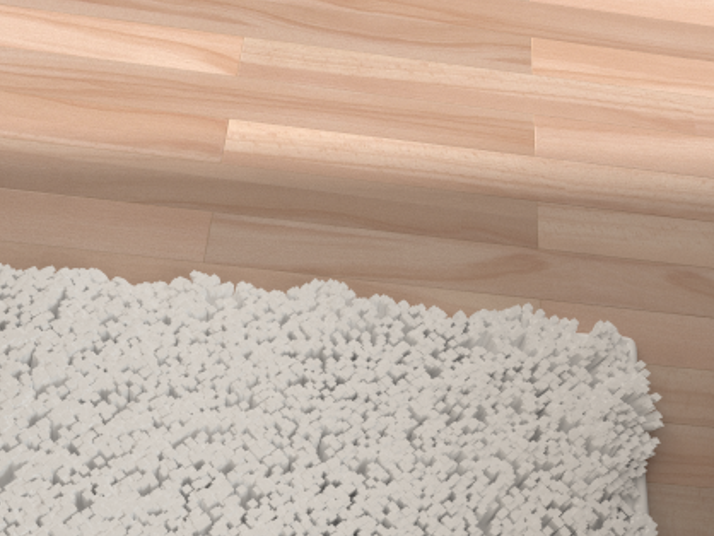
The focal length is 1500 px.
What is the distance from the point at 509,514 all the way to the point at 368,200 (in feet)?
1.65

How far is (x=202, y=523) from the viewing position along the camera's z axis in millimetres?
1586

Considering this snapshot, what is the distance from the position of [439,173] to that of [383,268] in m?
0.19

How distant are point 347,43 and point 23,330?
68cm

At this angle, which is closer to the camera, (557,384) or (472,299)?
(557,384)

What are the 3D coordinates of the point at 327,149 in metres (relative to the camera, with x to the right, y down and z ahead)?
(-0.04, -0.16, 2.01)

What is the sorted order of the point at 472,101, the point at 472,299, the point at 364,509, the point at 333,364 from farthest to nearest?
the point at 472,101
the point at 472,299
the point at 333,364
the point at 364,509

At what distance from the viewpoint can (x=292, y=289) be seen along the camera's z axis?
181 centimetres

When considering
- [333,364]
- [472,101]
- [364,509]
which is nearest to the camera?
[364,509]

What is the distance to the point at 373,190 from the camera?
1.97 m

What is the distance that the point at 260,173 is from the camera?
1.97 m

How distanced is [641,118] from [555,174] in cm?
19

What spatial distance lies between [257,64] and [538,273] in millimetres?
512

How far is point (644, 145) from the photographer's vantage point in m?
2.09

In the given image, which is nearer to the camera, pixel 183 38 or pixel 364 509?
pixel 364 509

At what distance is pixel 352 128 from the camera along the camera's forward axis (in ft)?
6.70

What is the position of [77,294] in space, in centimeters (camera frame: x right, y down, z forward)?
(-31, 3, 177)

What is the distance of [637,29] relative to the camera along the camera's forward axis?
2.26m

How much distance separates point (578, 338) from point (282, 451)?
0.39 m

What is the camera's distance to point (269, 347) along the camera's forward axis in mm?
1741

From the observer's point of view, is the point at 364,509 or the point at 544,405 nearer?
the point at 364,509

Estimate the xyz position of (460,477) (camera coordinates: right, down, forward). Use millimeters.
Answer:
(113, 226, 1653)

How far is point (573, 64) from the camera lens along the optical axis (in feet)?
7.17
